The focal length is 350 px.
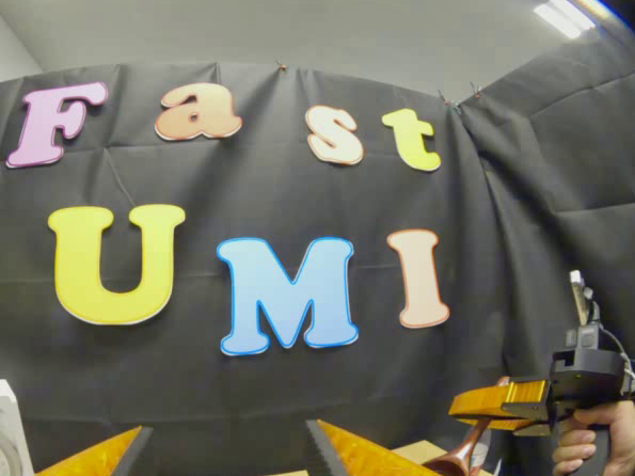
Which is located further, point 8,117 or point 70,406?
point 8,117

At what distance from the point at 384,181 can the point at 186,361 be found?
2.618 ft

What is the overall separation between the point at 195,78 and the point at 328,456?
1188 mm

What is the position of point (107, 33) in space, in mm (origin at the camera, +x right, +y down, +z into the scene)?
(-1247, -1693, 1614)

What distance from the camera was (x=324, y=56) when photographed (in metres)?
2.21

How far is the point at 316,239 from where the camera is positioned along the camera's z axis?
2.959 feet

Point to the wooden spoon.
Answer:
(462, 459)

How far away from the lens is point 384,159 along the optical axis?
104.8 cm

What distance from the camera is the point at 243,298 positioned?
790 mm

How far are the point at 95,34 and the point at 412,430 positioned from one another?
2.96 m

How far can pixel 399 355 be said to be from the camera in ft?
2.92

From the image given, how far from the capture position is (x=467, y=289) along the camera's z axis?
0.92m

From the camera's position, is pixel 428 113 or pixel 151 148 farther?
pixel 428 113

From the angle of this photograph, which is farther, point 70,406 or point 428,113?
point 428,113

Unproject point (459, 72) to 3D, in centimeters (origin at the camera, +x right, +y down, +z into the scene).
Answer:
(126.0, -153.4, 230.8)

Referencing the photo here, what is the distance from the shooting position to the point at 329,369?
81.4 cm

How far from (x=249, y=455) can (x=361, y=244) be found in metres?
0.70

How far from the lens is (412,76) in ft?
7.90
